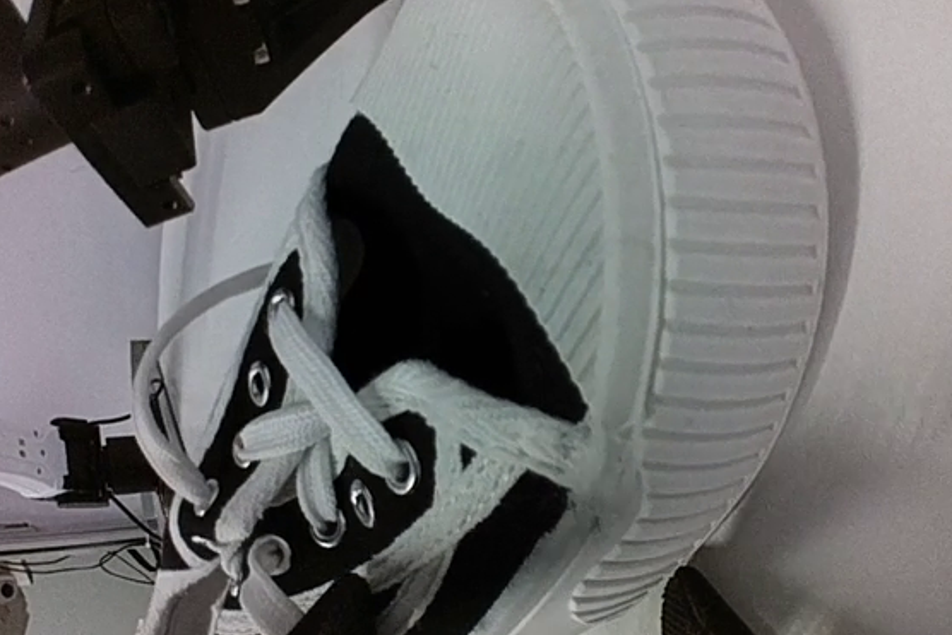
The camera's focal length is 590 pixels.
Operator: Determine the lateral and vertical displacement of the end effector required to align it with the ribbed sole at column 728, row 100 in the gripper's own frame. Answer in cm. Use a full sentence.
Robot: To center the ribbed sole at column 728, row 100 on the tool axis, the gripper moves 2.4cm to the right and 8.0cm up.
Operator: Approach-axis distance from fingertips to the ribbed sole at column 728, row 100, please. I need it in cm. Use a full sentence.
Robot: In the pointing direction, the distance still to close between the jaws and the ribbed sole at column 728, row 100 is 1.0cm.
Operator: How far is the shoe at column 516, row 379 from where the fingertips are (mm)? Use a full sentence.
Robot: Distance from the claw tips to the shoe at column 516, row 379 is estimated at 44mm.
